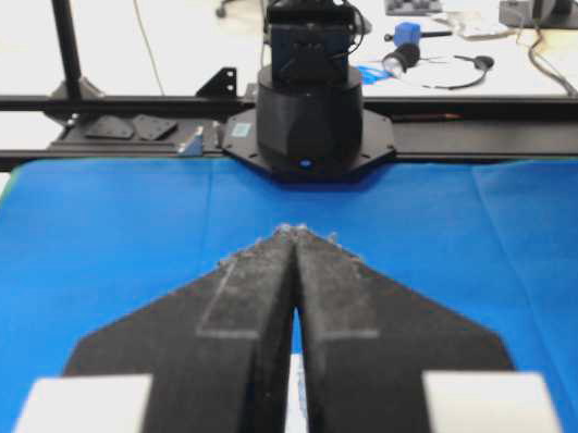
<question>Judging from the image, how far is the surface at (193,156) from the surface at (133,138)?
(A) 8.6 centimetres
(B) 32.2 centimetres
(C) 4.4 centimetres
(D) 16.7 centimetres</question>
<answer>A</answer>
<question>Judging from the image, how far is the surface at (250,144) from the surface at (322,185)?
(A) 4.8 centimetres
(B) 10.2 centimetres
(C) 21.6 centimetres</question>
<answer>B</answer>
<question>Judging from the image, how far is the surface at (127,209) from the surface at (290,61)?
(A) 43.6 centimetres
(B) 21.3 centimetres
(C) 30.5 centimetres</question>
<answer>B</answer>
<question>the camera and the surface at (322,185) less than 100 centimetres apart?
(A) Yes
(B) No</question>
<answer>A</answer>
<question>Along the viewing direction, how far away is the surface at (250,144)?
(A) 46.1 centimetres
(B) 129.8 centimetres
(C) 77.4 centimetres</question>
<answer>C</answer>
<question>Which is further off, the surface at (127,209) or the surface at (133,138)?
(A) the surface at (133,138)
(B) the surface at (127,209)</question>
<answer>A</answer>
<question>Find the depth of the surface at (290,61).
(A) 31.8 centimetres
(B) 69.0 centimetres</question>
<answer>B</answer>
